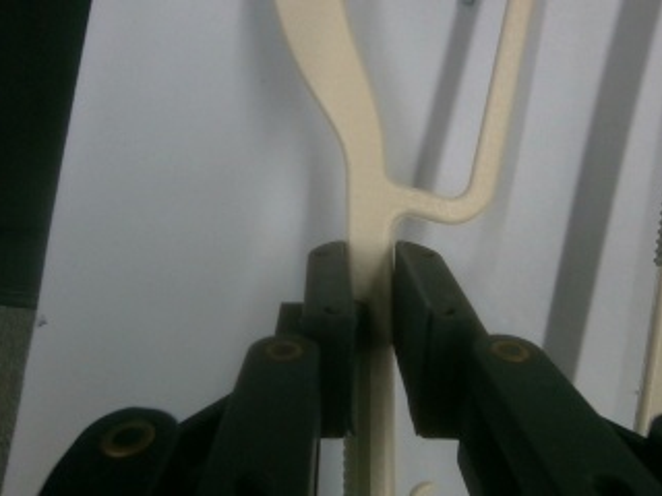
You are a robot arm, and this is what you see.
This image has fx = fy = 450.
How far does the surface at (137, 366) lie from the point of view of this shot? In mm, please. Somewhere near 135 millimeters.
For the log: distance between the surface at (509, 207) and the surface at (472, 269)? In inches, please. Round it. Straight line: 1 inch.
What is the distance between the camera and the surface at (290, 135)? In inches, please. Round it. Its depth is about 5 inches.
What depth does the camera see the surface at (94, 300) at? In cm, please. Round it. The surface at (94, 300) sits about 13 centimeters away.
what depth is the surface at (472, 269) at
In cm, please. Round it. 14 centimeters or so.
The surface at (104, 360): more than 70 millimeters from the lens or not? yes
